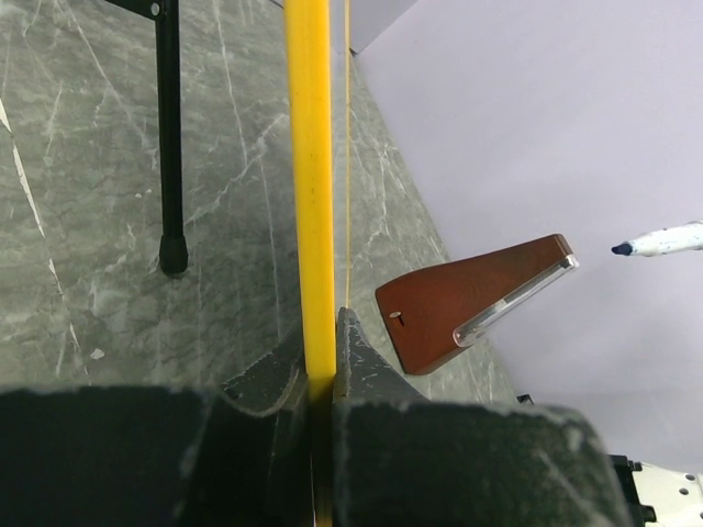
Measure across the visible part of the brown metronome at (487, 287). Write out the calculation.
True span ~ 20.2 cm
Endpoints: (390, 336), (569, 247)
Span in pixels = sqrt((569 - 390)**2 + (336 - 247)**2) = 200 px
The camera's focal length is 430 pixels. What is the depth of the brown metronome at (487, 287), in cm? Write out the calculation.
Depth = focal length * true span / span in pixels = 430 * 20.2 / 200 = 43.4 cm
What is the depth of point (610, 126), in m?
0.624
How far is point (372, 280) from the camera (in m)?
0.505
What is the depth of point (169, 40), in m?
0.241
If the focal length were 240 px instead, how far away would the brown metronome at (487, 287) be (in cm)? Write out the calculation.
Depth = focal length * true span / span in pixels = 240 * 20.2 / 200 = 24.2 cm
